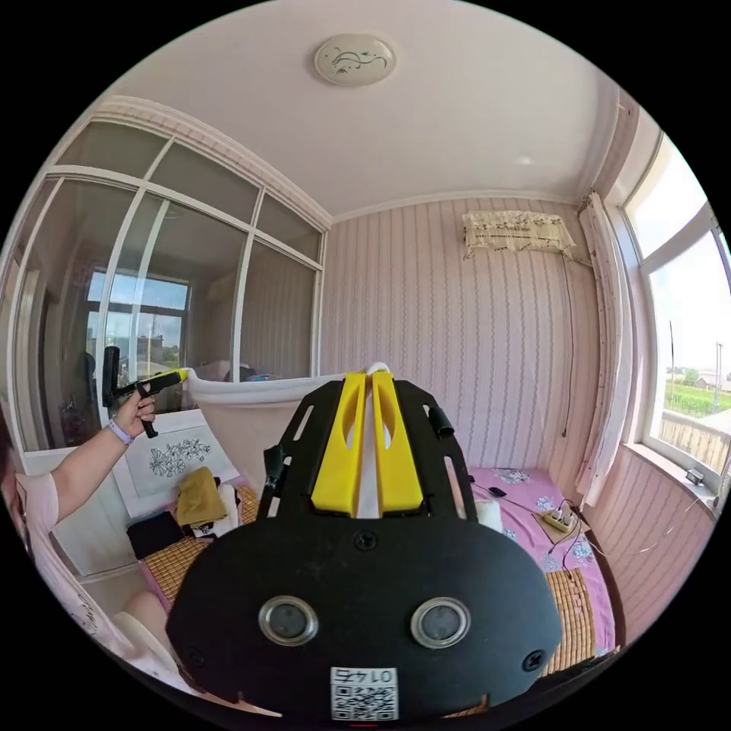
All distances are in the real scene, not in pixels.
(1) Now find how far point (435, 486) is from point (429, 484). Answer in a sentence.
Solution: The estimated distance from point (435, 486) to point (429, 484) is 2 mm.
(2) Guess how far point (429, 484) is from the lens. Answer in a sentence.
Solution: Along the camera's viewing axis, point (429, 484) is 61 mm out.
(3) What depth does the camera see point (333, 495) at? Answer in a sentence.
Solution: From the lens, point (333, 495) is about 60 mm away.
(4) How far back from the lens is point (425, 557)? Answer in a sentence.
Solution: Point (425, 557) is at a depth of 40 mm.
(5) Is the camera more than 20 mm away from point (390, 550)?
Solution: yes
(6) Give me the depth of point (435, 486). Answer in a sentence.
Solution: In camera coordinates, point (435, 486) has a depth of 61 mm.
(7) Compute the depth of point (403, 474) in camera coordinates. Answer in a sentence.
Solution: The camera sees point (403, 474) at a depth of 65 mm.
